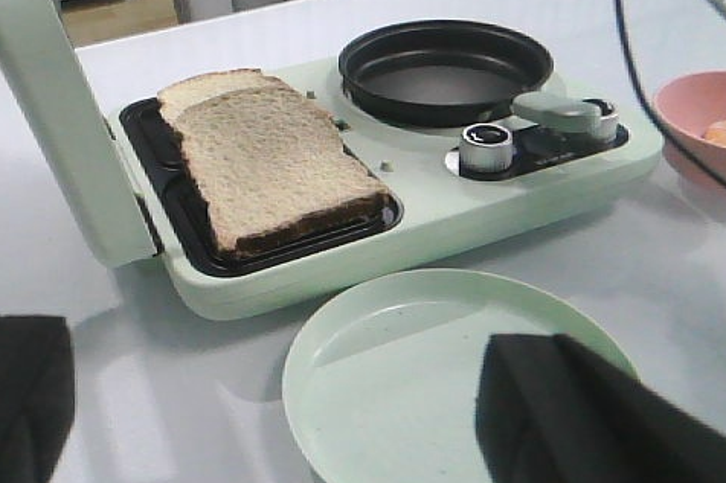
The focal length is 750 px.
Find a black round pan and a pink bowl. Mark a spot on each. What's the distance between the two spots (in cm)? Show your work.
Black round pan: at (427, 72), depth ≈ 63.1 cm
Pink bowl: at (693, 102), depth ≈ 58.1 cm
Difference in the image plane ≈ 19.7 cm
Depth difference = 63.1 - 58.1 = 5.0 cm
Distance = √(difference in the image plane² + depth difference²) = √(19.7² + 5.0²) = 20.3 cm
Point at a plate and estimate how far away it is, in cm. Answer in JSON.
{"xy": [385, 363], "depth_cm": 42.5}
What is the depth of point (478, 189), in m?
0.470
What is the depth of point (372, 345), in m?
0.436
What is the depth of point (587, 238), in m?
0.517
